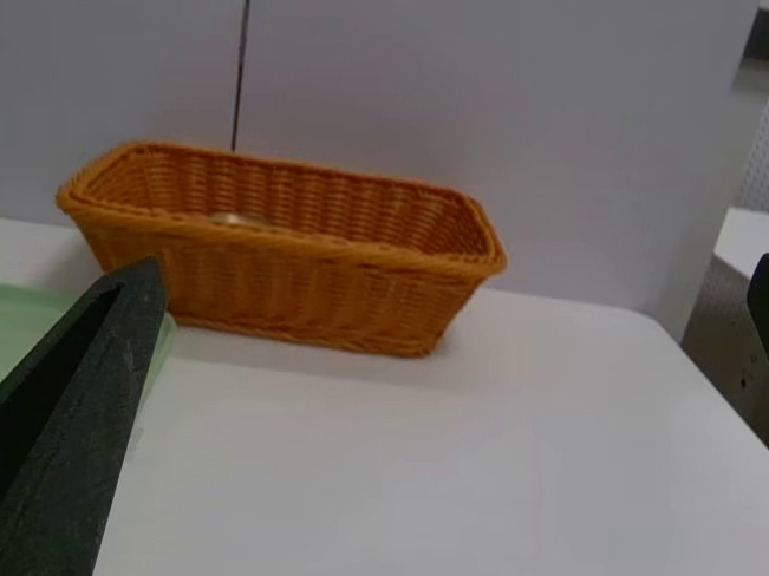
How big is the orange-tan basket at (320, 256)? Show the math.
True span ≈ 25.7 cm
Edges: (70, 217), (482, 281)
Span in pixels = √((482 - 70)² + (281 - 217)²) = 417 px
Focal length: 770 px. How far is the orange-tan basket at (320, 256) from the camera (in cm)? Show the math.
Distance from the camera = focal length · true span / span in pixels = 770 · 25.7 / 417 = 47.5 cm
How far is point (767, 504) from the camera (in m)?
0.46
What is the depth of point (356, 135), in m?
0.65
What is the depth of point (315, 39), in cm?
60.9
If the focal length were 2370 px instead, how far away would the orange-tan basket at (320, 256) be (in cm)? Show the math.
Distance from the camera = focal length · true span / span in pixels = 2370 · 25.7 / 417 = 146.1 cm
